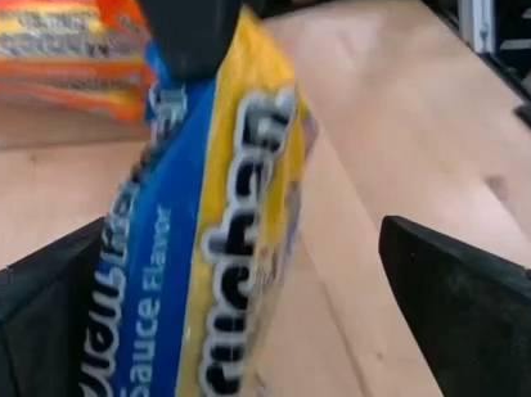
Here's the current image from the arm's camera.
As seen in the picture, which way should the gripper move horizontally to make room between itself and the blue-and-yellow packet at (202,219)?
Right.
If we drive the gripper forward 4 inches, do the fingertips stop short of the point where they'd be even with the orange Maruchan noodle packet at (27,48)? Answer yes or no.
Yes.
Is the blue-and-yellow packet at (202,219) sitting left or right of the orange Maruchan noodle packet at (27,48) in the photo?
Right.
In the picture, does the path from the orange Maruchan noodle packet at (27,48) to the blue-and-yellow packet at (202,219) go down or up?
Down.
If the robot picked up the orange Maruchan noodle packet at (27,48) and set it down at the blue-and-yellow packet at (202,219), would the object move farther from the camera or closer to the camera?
Closer.
